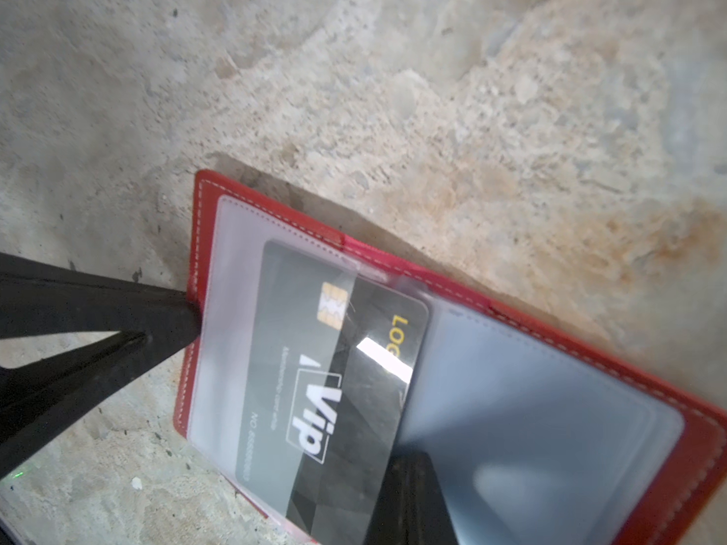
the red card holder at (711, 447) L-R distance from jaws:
0.07 m to the right
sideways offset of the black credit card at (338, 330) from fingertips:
0.02 m to the left
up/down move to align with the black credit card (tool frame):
0.03 m up
